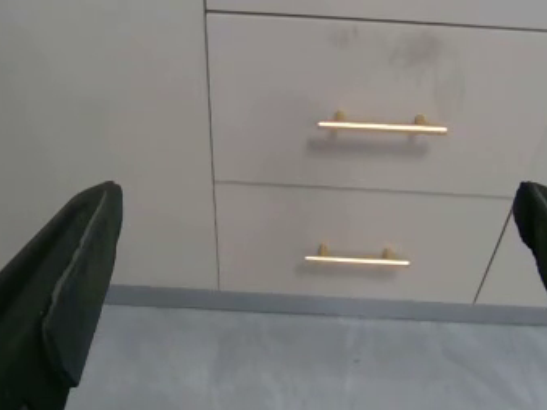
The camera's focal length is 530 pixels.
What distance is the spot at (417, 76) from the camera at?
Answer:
approximately 58.3cm
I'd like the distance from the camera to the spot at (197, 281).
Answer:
approximately 83.6cm
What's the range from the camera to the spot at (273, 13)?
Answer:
approximately 54.1cm
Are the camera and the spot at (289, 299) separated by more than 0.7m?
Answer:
yep
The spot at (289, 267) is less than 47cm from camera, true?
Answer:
nope
